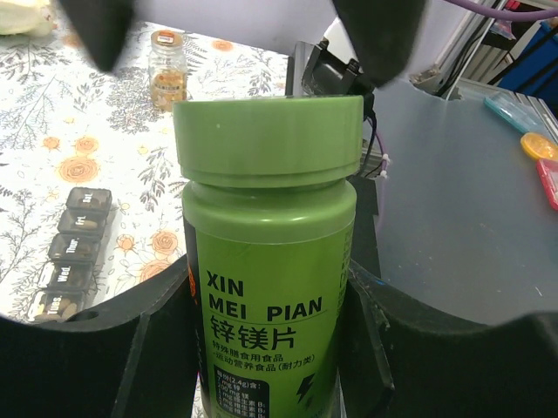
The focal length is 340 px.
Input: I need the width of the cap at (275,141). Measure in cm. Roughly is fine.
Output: about 2 cm
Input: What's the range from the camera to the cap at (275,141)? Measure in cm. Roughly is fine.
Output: about 7 cm
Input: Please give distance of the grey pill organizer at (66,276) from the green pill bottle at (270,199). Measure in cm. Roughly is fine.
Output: about 29 cm
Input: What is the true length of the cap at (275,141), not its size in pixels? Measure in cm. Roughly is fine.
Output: about 4 cm
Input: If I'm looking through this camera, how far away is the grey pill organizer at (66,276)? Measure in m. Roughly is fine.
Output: about 0.30 m
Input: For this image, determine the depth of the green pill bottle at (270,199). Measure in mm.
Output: about 78 mm
